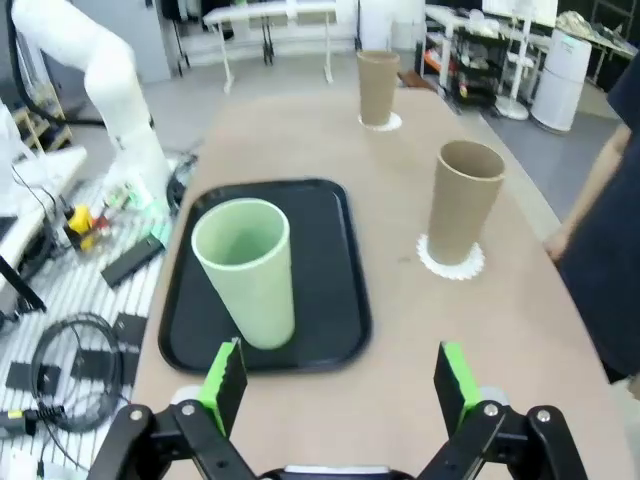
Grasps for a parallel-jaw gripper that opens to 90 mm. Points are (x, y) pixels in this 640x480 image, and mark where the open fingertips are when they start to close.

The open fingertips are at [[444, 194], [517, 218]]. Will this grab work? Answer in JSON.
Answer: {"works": false, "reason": "finger_hits_object"}

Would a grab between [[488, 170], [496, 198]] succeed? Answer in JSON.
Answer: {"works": false, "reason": "too_narrow"}

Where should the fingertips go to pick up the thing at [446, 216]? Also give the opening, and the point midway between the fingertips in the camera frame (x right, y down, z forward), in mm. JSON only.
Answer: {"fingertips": [[426, 177], [496, 205]], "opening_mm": 90, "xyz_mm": [164, -67, 391]}

